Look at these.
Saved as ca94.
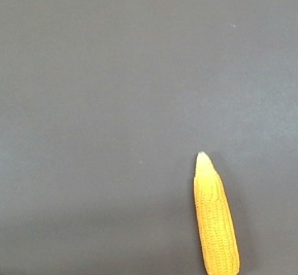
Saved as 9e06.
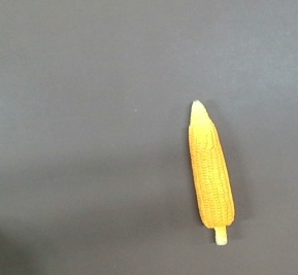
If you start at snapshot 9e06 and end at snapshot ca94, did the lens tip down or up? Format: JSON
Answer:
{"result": "up"}
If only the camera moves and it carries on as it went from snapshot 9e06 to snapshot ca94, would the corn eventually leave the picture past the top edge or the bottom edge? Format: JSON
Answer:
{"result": "the bottom edge"}
